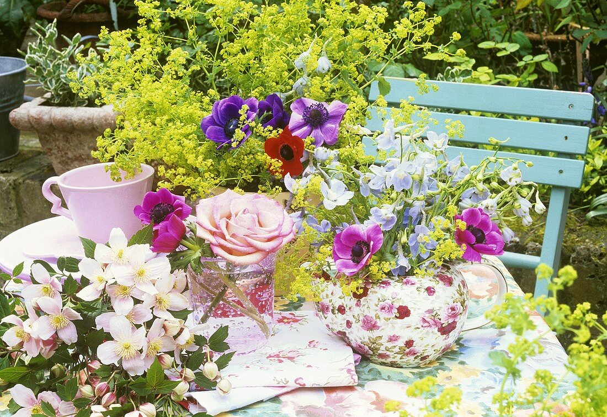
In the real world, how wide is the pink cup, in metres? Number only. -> 0.13
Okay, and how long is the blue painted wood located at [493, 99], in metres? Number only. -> 0.38
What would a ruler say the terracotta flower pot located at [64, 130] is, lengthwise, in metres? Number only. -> 0.24
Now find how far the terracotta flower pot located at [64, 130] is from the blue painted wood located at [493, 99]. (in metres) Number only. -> 1.03
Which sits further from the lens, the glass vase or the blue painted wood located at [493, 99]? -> blue painted wood
